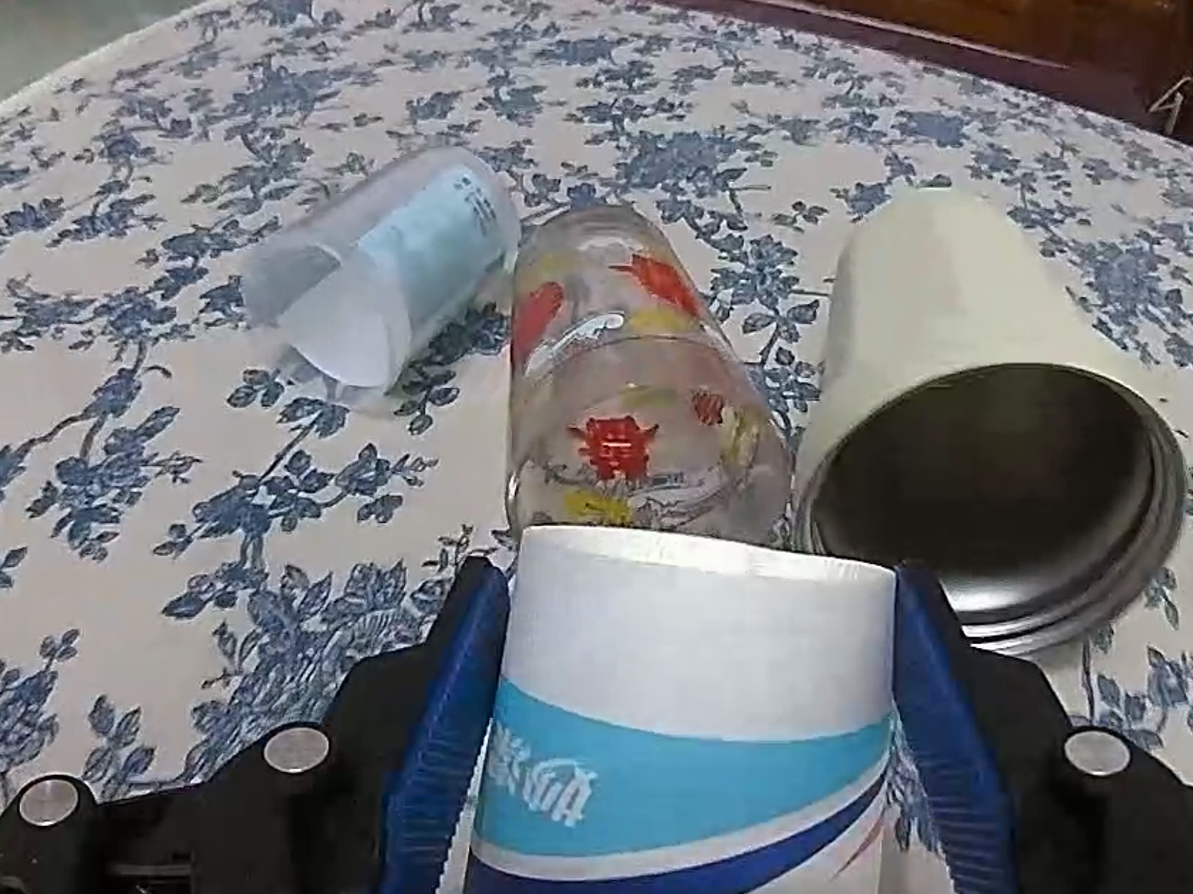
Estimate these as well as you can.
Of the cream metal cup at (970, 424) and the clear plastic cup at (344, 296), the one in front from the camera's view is the cream metal cup.
